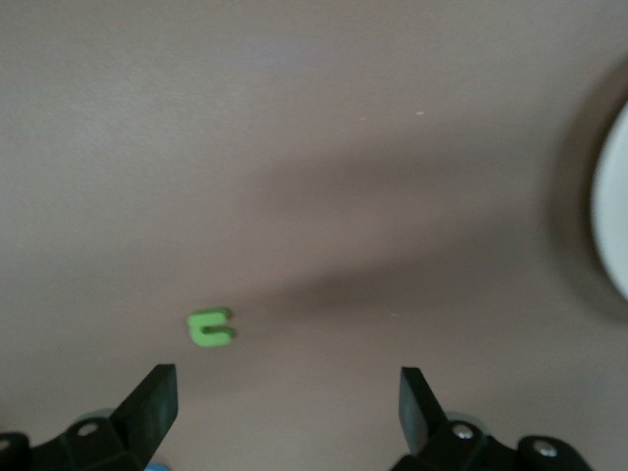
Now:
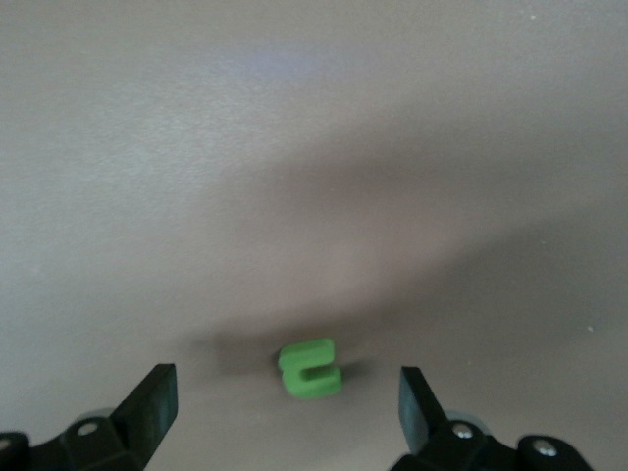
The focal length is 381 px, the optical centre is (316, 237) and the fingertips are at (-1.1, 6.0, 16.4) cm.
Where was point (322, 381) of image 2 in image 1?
[216, 335]
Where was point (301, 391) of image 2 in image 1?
[201, 340]
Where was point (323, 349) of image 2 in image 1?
[219, 314]
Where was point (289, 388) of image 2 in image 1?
[193, 337]
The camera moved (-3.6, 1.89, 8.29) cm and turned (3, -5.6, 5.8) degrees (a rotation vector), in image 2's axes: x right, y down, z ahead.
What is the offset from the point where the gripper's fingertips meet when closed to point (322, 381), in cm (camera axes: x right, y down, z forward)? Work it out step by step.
Match in image 1: (216, 335)
Lens distortion: small
With the camera's turn undone = (216, 335) rotated by (-3, 5.6, -5.8) degrees = (265, 362)
Shift in x = 265 - 322 = -57 px
Pixels from centre = 265 - 316 = -51 px
Depth = (focal length × move right - pixels from centre × move ahead) / shift = (381 × (-3.6) - (-51) × 8.29) / (-57) = (-1371.6 - (-422.79)) / (-57) = -948.81 / (-57) = 16.6 cm
Right of the camera = (x - centre x) × depth / focal length = (322 - 316) × 16.6 / 381 = 0.3 cm
Down from the camera = (y - centre y) × depth / focal length = (381 - 237) × 16.6 / 381 = 6.3 cm
From the fingertips = (right, down, depth) - fingertips = (0.3, 6.3, 16.6) - (-1.1, 6.0, 16.4) = (1.4, 0.3, 0.2) cm
Between the fingers? yes
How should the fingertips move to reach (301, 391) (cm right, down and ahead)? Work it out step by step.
Match in image 1: (201, 340)
Lens distortion: small
With the camera's turn undone = (201, 340) rotated by (-3, 5.6, -5.8) degrees = (251, 368)
Shift in x = 251 - 301 = -50 px
Pixels from centre = 251 - 316 = -65 px
Depth = (focal length × move right - pixels from centre × move ahead) / shift = (381 × (-3.6) - (-65) × 8.29) / (-50) = (-1371.6 - (-538.85)) / (-50) = -832.75 / (-50) = 16.7 cm
Right of the camera = (x - centre x) × depth / focal length = (301 - 316) × 16.7 / 381 = -0.7 cm
Down from the camera = (y - centre y) × depth / focal length = (391 - 237) × 16.7 / 381 = 6.8 cm
From the fingertips = (right, down, depth) - fingertips = (-0.7, 6.8, 16.7) - (-1.1, 6.0, 16.4) = (0.4, 0.8, 0.3) cm
Between the fingers? yes
